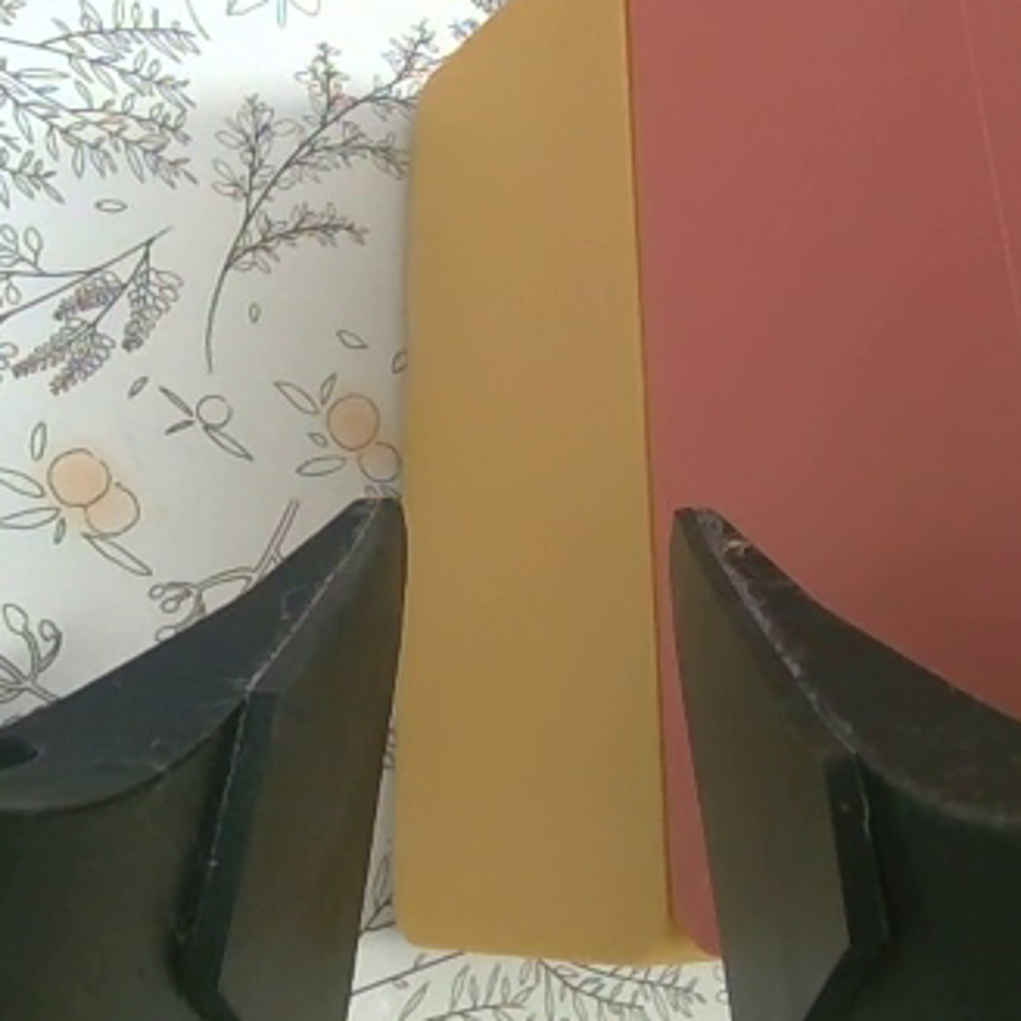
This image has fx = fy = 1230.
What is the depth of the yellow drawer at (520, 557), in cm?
23.4
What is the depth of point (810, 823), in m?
0.071
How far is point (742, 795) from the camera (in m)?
0.096
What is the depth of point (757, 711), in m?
0.090
